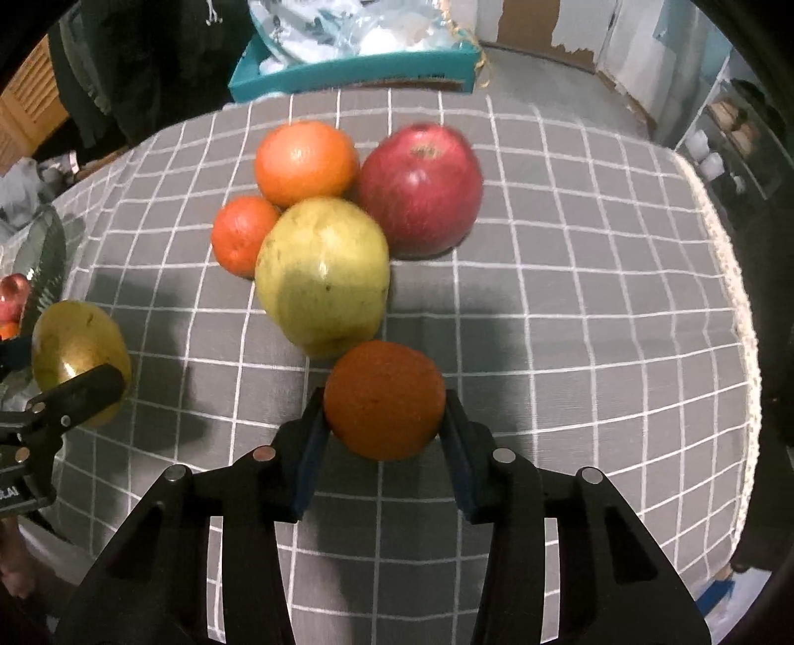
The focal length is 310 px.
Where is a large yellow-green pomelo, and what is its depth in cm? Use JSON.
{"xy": [323, 258], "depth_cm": 11.4}
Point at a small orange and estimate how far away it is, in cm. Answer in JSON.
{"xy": [243, 223], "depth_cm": 14.3}
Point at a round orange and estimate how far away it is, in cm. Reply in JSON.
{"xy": [304, 160], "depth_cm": 13.9}
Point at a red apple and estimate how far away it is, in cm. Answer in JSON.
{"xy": [420, 184], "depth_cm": 13.0}
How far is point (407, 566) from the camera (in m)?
0.112
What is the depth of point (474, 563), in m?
0.111
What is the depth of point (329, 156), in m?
0.142
